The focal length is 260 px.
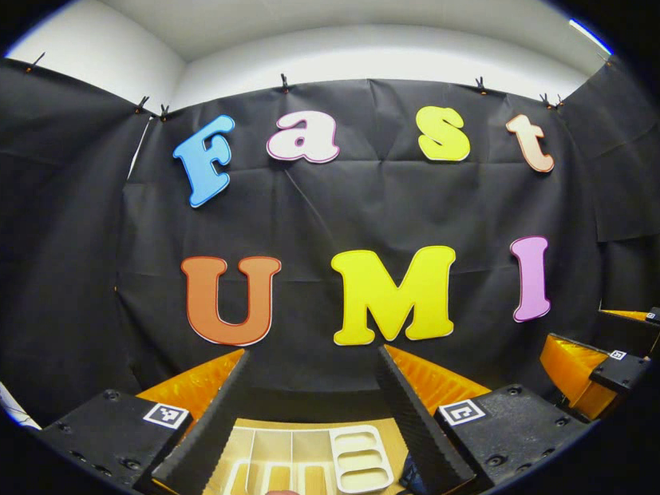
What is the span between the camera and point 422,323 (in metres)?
0.605

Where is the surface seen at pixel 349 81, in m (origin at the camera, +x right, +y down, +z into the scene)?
(0.079, -0.694, 0.747)

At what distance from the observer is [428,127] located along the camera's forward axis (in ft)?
2.260

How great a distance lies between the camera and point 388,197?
67.3 centimetres

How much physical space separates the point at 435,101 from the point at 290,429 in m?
1.296

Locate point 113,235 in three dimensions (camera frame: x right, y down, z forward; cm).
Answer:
(-72.9, -4.4, 62.3)

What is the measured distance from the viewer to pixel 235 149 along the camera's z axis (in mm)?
734

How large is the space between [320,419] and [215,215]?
769 millimetres

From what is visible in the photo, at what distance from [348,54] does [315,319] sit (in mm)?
1242

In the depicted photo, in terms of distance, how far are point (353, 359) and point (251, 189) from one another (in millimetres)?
609

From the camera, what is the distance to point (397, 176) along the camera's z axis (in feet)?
2.239

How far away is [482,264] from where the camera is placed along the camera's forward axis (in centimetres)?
61.7

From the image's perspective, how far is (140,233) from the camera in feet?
2.158

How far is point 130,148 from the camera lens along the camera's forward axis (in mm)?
686
